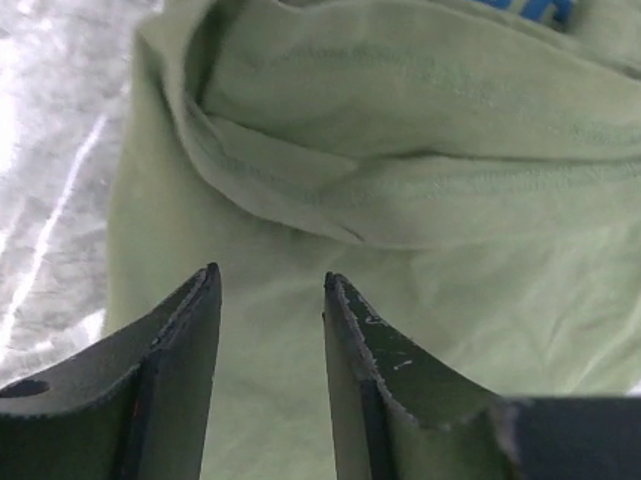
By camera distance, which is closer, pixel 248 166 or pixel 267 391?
pixel 248 166

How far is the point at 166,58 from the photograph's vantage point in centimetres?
13.7

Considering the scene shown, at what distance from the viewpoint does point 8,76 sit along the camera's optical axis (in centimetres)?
15.8

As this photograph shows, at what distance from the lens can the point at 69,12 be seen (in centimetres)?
15.6

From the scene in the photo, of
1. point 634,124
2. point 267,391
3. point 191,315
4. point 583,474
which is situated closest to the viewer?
point 583,474

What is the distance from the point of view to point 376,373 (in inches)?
3.33

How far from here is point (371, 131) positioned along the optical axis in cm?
18.5

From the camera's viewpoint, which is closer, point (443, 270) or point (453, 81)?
point (453, 81)

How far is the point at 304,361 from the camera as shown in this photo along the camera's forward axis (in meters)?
0.216

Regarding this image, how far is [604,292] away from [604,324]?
1.3 centimetres

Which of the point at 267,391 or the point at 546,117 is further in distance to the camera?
the point at 267,391

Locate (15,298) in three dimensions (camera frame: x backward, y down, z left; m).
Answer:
(-0.187, 0.019, 0.100)

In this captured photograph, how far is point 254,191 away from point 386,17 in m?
0.060

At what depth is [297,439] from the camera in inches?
8.70

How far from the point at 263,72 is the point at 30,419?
123 mm

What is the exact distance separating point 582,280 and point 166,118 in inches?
6.72

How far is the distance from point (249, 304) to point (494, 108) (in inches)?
3.90

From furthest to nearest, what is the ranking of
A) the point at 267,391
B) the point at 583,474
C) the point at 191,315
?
the point at 267,391
the point at 191,315
the point at 583,474

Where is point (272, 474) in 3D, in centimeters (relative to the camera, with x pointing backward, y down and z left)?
(-21.9, 8.7, 1.8)

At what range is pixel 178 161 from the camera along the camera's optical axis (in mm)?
156

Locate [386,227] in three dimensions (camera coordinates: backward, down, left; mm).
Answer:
(-180, -4, -20)

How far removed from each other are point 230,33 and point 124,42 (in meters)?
0.041

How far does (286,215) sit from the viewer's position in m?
0.165
